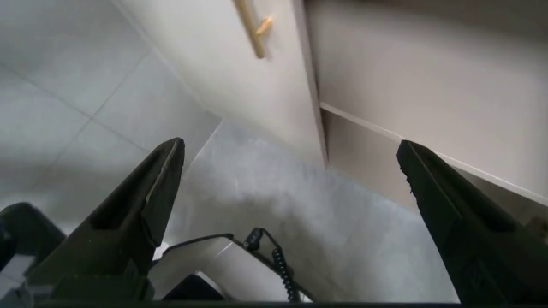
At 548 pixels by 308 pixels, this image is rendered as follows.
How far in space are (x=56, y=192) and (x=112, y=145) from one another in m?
0.159

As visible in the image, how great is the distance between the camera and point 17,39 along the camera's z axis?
1.588 ft

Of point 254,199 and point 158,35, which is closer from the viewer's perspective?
point 158,35

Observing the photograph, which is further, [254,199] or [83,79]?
[254,199]

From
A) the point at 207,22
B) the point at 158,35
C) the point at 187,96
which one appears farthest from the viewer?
the point at 187,96

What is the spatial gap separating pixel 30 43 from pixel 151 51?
0.757 feet

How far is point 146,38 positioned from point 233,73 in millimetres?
269

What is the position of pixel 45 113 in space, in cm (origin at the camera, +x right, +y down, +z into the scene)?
(-46.3, -8.1, 56.7)

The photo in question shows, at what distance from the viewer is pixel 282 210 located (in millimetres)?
810

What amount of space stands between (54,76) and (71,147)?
165 mm

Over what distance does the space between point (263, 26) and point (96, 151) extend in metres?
0.574

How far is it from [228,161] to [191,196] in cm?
16.3

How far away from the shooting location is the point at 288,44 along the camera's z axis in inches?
13.33

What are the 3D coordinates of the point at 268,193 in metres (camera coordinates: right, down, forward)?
(-0.013, 0.122, 0.841)

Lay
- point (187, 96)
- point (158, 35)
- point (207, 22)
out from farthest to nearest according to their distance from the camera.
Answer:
point (187, 96), point (158, 35), point (207, 22)

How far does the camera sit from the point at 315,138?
1.850ft

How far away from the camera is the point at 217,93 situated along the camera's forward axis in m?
0.684

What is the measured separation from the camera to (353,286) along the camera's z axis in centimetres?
68.7

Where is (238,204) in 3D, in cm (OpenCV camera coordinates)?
(-10.5, 15.5, 85.2)

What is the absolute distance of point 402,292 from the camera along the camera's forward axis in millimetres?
658

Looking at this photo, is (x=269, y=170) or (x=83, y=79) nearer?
(x=83, y=79)

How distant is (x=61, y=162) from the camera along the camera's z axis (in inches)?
24.80

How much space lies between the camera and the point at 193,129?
888 millimetres
